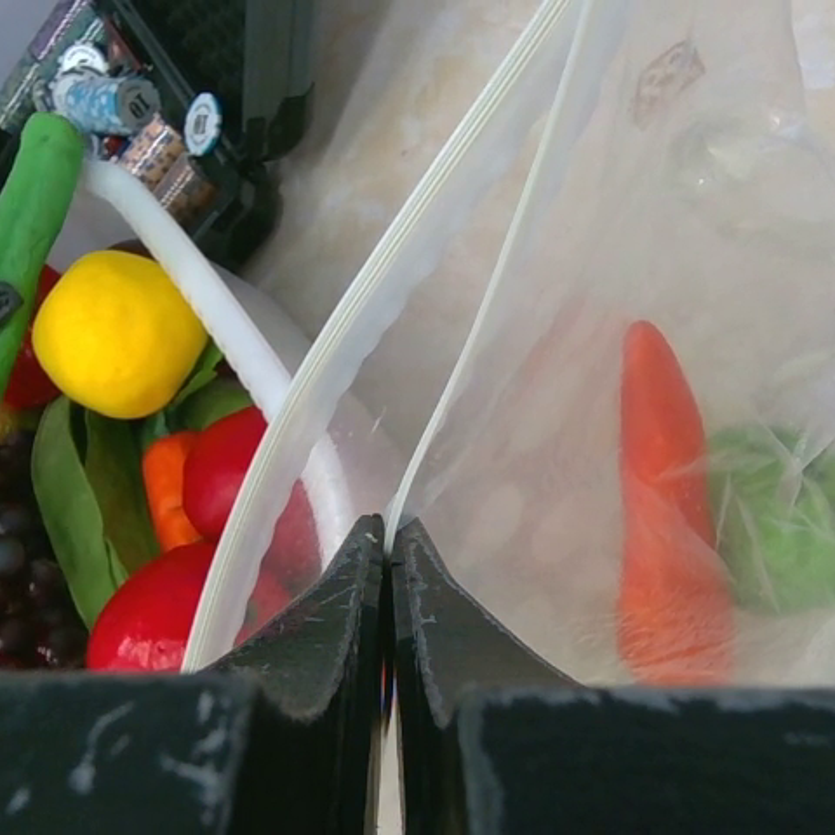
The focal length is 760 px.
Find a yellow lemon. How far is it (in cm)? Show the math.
Location: (115, 329)
Endpoints: (60, 278), (175, 392)
Apparent span = sqrt((175 - 60)^2 + (392 - 278)^2) = 162 px
Actual span: about 7.1 cm
Depth = focal length * actual span / apparent span = 760 * 7.1 / 162 = 33.3 cm
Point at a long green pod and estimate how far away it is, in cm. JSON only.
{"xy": [33, 200], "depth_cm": 35.1}
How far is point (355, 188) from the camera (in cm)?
48.6
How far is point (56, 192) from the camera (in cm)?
36.2
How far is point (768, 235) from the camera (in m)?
0.344
